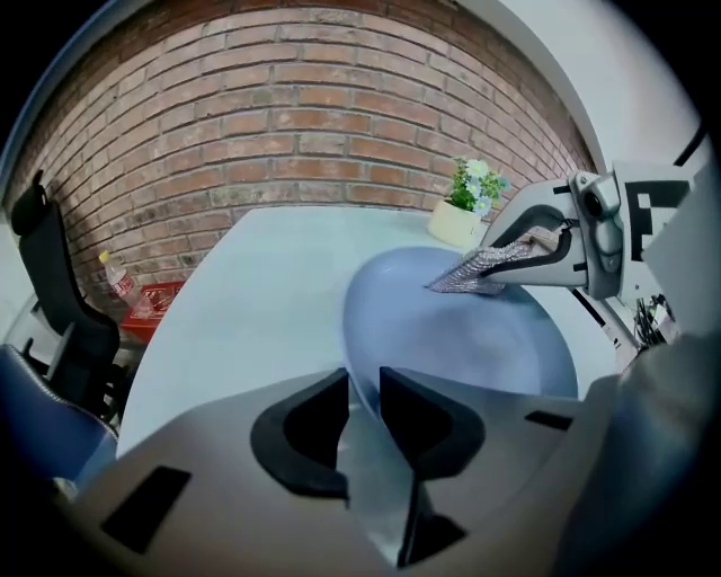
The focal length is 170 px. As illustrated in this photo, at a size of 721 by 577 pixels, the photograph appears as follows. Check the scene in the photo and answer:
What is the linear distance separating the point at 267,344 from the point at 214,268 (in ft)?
0.499

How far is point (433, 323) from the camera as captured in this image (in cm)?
14.7

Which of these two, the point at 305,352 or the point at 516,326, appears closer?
the point at 305,352

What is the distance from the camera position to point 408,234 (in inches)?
13.14

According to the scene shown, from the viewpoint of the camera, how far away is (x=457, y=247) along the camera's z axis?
12.83 inches

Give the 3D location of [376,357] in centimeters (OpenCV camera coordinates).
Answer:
(1.2, 5.4, 12.3)

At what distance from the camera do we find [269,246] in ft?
0.796

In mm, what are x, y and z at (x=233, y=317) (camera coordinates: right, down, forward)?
(-122, 29, 140)

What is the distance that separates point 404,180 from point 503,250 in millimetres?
399

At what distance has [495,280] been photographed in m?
0.142

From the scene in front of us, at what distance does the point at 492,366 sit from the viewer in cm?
12.7

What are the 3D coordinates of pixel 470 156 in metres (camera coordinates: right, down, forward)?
(0.342, -0.410, 0.398)

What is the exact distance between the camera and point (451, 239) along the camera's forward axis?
32.1 centimetres

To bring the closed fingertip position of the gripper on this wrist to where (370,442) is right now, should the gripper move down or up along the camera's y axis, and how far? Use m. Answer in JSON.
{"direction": "down", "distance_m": 0.051}

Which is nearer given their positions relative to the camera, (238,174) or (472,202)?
(472,202)

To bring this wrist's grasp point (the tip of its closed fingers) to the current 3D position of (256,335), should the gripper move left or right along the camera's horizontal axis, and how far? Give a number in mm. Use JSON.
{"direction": "left", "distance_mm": 98}

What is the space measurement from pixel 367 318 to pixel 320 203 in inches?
15.47

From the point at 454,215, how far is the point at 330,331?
0.314m

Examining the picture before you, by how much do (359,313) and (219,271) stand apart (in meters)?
0.196

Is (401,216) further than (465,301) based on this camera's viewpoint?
Yes

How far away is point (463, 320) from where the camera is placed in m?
0.152

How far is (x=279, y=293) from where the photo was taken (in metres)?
0.171

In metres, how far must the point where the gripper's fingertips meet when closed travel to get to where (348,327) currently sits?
0.033

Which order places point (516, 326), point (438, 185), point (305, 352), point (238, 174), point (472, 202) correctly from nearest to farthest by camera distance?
1. point (305, 352)
2. point (516, 326)
3. point (472, 202)
4. point (238, 174)
5. point (438, 185)

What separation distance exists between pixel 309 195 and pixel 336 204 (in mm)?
76

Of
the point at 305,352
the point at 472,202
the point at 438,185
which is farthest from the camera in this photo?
the point at 438,185

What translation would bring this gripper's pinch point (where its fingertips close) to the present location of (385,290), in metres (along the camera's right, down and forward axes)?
(0.016, -0.050, 0.050)
